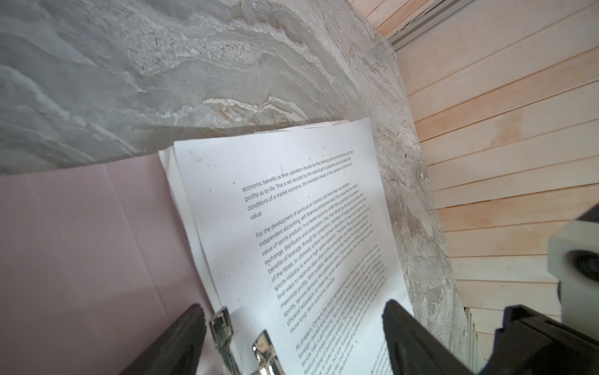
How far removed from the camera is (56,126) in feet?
0.26

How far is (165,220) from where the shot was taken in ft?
0.32

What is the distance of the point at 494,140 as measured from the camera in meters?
0.51

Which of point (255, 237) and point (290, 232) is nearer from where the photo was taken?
point (255, 237)

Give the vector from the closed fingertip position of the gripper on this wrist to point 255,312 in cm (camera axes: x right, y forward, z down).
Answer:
(-2.1, 2.4, 1.2)

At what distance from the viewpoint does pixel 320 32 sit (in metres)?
0.26

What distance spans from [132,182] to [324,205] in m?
0.14

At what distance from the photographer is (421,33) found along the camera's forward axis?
0.54 m

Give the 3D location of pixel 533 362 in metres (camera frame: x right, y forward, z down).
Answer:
(0.150, 0.130, 0.099)

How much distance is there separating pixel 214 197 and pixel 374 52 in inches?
17.37

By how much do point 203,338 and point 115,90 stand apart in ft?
0.36

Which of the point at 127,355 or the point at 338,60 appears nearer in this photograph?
the point at 127,355

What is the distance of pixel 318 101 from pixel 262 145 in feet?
0.36

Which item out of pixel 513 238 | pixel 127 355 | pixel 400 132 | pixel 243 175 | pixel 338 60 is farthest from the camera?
pixel 513 238

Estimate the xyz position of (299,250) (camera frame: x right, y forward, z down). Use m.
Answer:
(0.004, 0.153, 0.039)

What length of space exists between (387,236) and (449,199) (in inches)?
18.16

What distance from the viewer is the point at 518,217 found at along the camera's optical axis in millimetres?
509

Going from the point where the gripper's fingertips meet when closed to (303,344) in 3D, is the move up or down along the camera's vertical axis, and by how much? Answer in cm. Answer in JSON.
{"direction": "down", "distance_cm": 4.3}

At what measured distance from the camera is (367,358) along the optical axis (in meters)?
0.19

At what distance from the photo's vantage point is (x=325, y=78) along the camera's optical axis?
0.24 m

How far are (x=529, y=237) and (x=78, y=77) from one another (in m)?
0.79

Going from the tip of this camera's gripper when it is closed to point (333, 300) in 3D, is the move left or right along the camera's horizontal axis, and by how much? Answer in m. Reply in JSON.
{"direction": "right", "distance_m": 0.033}

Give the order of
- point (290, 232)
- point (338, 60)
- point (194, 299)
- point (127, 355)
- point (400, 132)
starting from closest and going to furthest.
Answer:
point (127, 355) → point (194, 299) → point (290, 232) → point (338, 60) → point (400, 132)

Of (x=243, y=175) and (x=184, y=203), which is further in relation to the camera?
(x=243, y=175)

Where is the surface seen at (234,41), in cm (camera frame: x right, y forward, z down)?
(-4.3, 15.2, -10.2)

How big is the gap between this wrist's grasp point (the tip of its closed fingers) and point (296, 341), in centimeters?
5.6

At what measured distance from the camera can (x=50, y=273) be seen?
69mm
